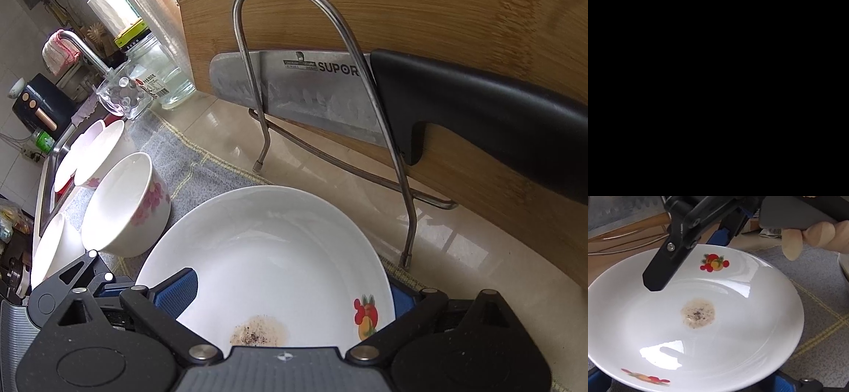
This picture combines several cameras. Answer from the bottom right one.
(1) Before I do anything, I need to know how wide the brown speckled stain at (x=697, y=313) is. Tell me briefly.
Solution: Just about 1.1 inches.
